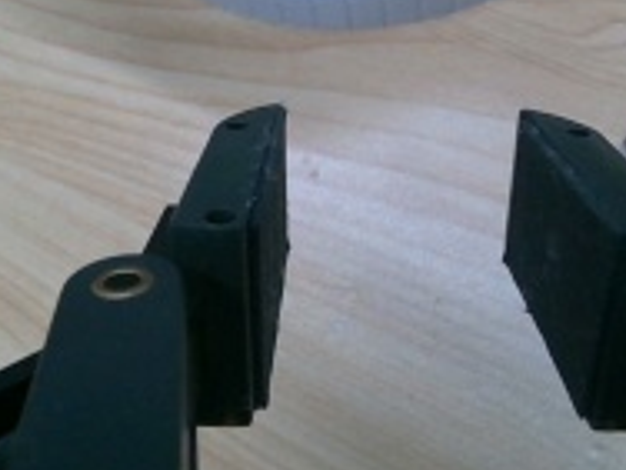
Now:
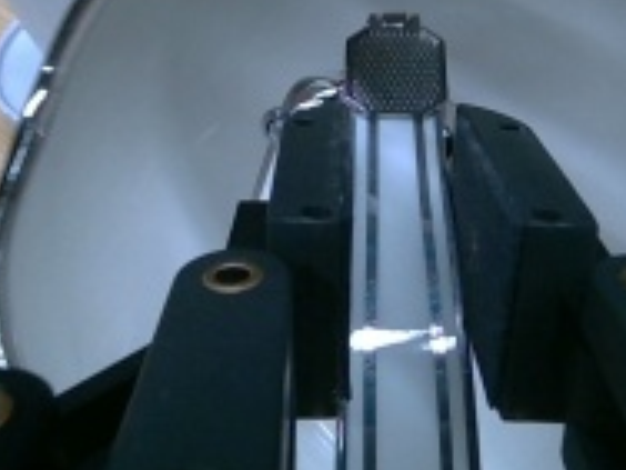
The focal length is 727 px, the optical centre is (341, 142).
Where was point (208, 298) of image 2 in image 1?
on the gripper
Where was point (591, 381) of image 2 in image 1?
on the gripper
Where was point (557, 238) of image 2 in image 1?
on the gripper
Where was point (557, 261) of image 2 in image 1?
on the gripper
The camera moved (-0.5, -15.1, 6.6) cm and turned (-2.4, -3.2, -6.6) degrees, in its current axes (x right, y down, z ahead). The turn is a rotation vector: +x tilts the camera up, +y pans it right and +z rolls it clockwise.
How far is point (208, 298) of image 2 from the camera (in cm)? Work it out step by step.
In image 1: it moves with the camera, so can't triangulate
Depth by eye: about 6.9 cm
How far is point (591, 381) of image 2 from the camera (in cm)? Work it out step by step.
In image 1: it moves with the camera, so can't triangulate
Depth by eye: about 7.4 cm
